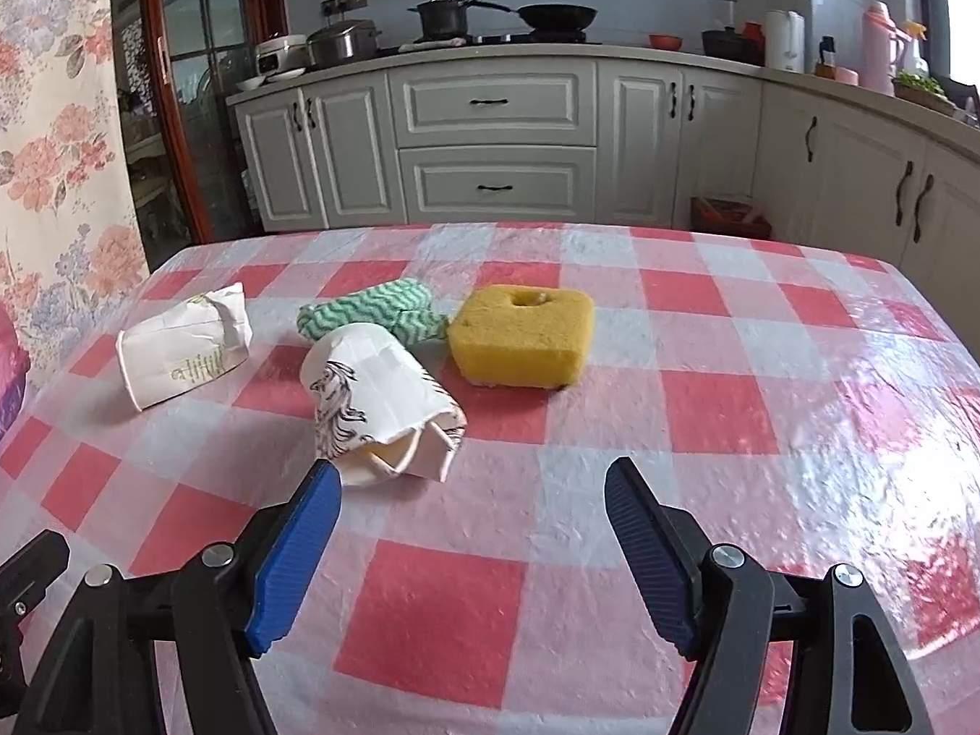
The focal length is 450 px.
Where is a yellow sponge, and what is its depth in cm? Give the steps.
Position in the image: (523, 337)
Opposite edges: (448, 330), (589, 341)
Span in the image = sqrt((589 - 448)^2 + (341 - 330)^2) = 141 px
Actual span: about 6.6 cm
Distance = focal length * actual span / span in the image = 450 * 6.6 / 141 = 21.1 cm
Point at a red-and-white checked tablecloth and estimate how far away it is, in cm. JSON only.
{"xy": [722, 398], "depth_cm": 19.9}
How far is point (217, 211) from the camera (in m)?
1.803
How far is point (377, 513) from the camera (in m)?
0.168
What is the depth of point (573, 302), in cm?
21.6
